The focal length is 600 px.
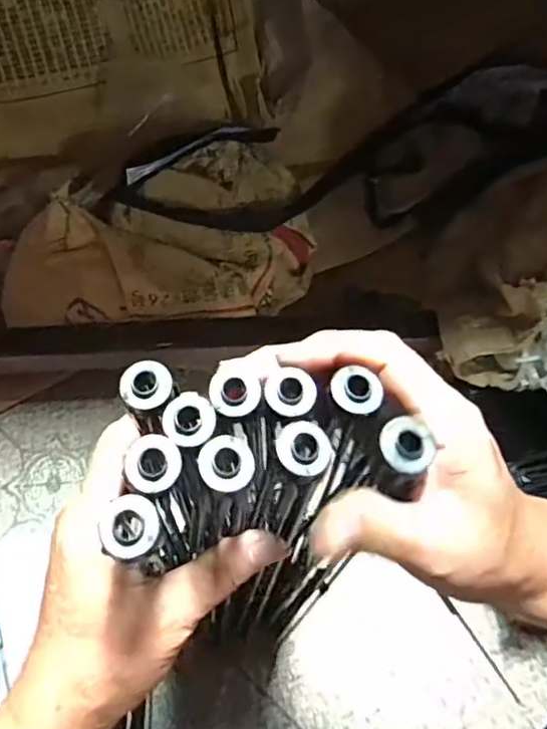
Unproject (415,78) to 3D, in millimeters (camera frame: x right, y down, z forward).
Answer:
(211, -427, 852)

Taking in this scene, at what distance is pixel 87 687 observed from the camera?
0.247 metres

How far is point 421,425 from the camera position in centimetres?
22.5

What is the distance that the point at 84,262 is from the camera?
0.627 m

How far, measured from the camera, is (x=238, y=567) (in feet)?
0.862

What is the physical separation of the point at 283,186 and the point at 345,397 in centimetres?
56.0

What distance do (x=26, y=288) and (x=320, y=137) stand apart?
43.6 centimetres

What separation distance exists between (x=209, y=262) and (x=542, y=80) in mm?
492

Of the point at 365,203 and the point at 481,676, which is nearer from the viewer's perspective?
the point at 481,676

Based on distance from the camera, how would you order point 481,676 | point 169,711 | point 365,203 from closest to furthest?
point 169,711 < point 481,676 < point 365,203

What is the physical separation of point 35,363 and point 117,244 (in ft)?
0.571

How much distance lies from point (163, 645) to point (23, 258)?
0.500 meters

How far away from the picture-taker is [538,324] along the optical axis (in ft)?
2.167

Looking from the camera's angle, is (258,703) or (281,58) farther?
(281,58)

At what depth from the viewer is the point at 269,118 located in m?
0.763

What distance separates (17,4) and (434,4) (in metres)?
0.574

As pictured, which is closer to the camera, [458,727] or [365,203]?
[458,727]

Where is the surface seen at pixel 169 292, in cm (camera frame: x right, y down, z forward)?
(-11.4, -8.1, 63.7)

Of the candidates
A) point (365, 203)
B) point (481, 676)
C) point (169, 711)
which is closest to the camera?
point (169, 711)

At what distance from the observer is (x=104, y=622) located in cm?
24.8

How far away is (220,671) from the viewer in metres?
0.666

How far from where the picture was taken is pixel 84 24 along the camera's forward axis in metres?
0.709

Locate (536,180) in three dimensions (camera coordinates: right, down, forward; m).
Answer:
(0.312, -0.223, 0.713)
